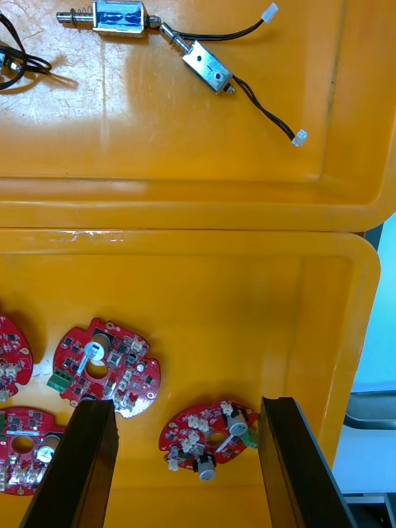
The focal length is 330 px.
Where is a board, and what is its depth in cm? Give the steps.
Location: (207, 436)
Edges: (168, 466), (245, 408)
Size in pixels = sqrt((245 - 168)^2 + (466 - 408)^2) = 96 px
Real size ≈ 9.1 cm
Distance from the camera = focal length * real size / size in pixels = 330 * 9.1 / 96 = 31.3 cm
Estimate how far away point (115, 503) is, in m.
0.317
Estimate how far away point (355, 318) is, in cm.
19.9
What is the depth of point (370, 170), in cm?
18.2
